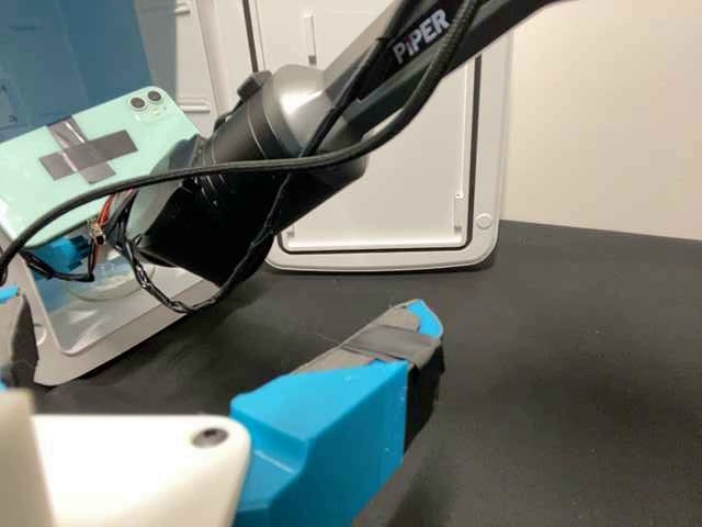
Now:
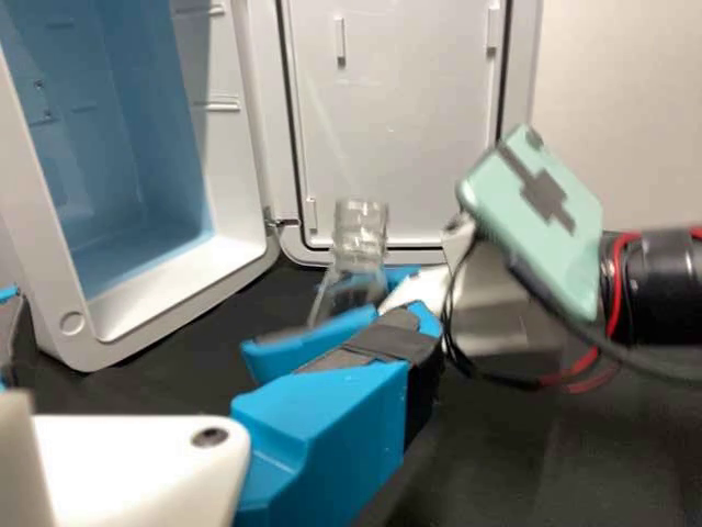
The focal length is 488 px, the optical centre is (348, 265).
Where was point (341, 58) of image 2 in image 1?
[312, 57]
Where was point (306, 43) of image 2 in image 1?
[275, 41]
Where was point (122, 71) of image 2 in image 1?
[90, 74]
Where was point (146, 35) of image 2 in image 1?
[112, 36]
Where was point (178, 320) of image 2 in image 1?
[148, 329]
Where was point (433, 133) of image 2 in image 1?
[409, 131]
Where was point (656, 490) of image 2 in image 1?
[635, 497]
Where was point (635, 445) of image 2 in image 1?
[615, 450]
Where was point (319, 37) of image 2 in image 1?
[289, 35]
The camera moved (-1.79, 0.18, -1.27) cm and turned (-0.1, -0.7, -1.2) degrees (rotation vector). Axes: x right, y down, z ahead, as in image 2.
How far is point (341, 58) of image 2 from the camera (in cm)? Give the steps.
Same point in image 1: (312, 57)
Lens distortion: small
With the camera's turn undone = (312, 57) rotated by (0.1, 0.7, 1.2) degrees = (322, 56)
Parallax in x = 322 - 341 = -19 px
Pixels from centre = 322 - 348 = -26 px
Depth = (focal length * move right - pixels from centre * move ahead) / parallax = (488 * (-1.79) - (-26) * (-1.27)) / (-19) = (-873.52 - 33.02) / (-19) = -906.54 / (-19) = 47.7 cm
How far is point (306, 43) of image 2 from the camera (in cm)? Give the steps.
Same point in image 1: (275, 41)
Lens distortion: small
With the camera's turn undone = (275, 41) rotated by (0.1, 0.7, 1.2) degrees = (286, 39)
Parallax in x = 286 - 306 = -20 px
Pixels from centre = 286 - 348 = -62 px
Depth = (focal length * move right - pixels from centre * move ahead) / parallax = (488 * (-1.79) - (-62) * (-1.27)) / (-20) = (-873.52 - 78.74) / (-20) = -952.26 / (-20) = 47.6 cm
